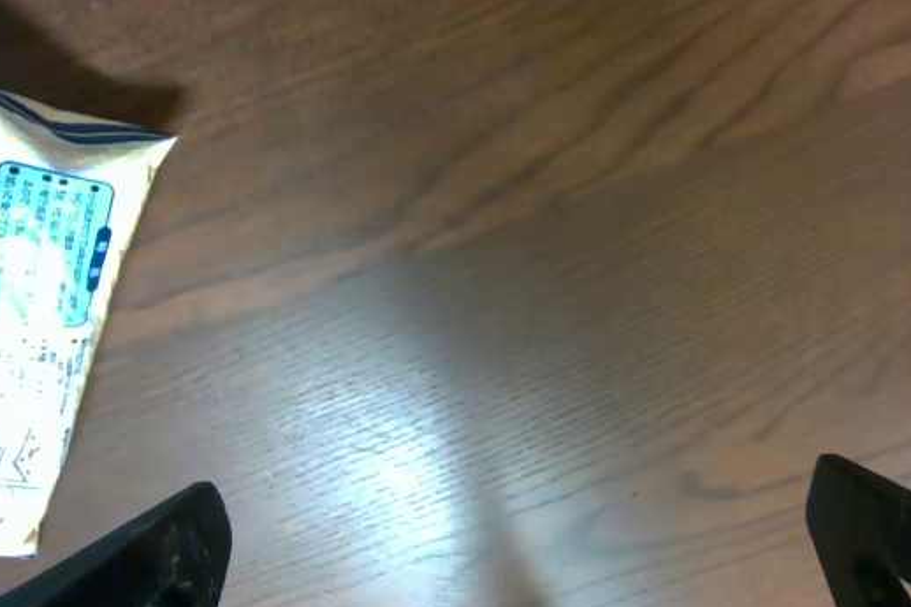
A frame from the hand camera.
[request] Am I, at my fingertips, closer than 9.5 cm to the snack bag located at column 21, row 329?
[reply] No
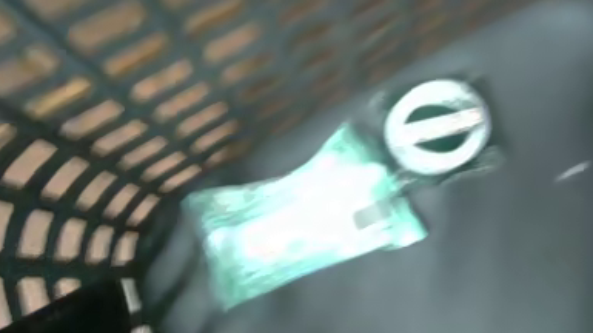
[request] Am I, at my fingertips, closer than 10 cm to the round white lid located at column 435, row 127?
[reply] No
